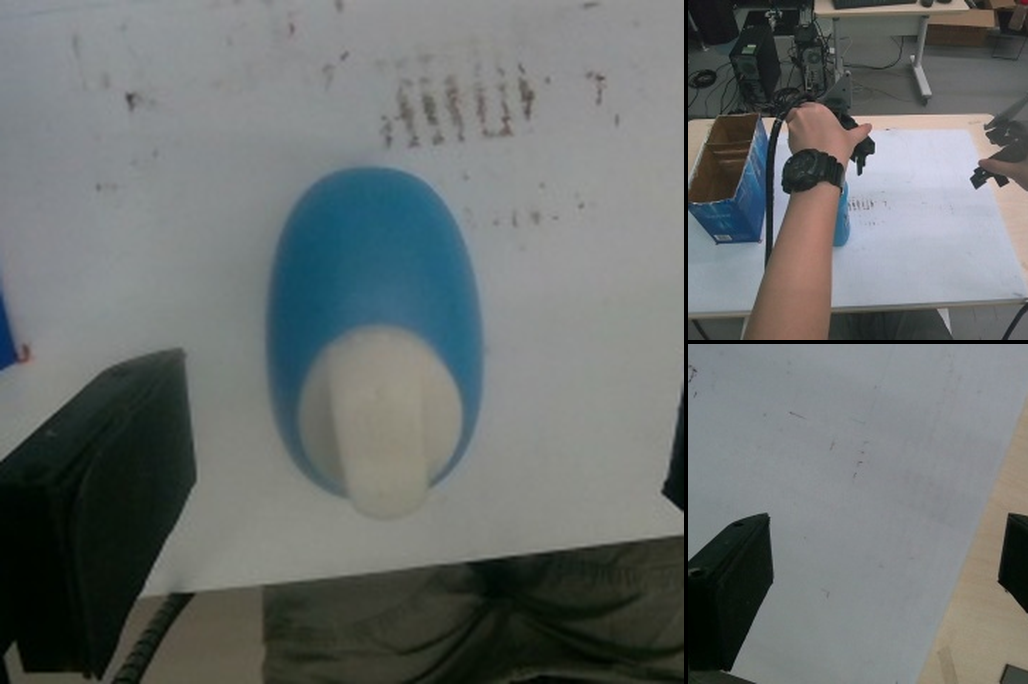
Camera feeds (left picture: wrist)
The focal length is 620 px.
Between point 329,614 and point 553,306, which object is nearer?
point 553,306

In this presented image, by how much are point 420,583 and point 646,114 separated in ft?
1.21

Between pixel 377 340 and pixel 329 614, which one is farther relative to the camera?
pixel 329 614

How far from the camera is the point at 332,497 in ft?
1.09

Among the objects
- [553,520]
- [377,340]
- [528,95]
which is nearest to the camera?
[377,340]

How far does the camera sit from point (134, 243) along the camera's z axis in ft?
0.99

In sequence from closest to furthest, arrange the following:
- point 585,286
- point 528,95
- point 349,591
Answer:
point 528,95, point 585,286, point 349,591

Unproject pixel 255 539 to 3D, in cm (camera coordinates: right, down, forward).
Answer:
(-4.7, 10.8, 34.0)

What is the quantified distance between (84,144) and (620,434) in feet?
0.99

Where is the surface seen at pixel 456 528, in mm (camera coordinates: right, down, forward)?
(63, 102, 336)

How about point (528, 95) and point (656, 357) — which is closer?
point (528, 95)

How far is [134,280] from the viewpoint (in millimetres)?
305

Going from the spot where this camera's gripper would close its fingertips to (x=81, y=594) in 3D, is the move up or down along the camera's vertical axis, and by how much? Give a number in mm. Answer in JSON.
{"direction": "down", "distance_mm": 20}

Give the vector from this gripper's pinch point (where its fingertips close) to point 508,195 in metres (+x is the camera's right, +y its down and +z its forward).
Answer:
(0.065, -0.078, 0.179)

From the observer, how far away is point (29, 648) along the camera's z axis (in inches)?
2.76

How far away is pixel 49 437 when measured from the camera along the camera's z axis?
0.07m

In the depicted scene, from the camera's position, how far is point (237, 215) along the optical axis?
0.974 ft

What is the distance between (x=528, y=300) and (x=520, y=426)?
67 millimetres

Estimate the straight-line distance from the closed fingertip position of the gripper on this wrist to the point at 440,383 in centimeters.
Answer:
0.8

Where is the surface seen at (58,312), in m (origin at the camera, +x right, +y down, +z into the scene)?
(-0.139, -0.015, 0.310)

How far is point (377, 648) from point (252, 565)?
190mm

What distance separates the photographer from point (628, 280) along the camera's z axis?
0.989ft

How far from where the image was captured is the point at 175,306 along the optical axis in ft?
1.01

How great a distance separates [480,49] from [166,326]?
0.20 meters

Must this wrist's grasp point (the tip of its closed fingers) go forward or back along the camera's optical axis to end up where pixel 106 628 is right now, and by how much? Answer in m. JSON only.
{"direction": "back", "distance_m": 0.038}

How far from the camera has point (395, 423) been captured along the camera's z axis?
0.377 ft

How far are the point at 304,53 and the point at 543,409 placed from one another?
209 mm
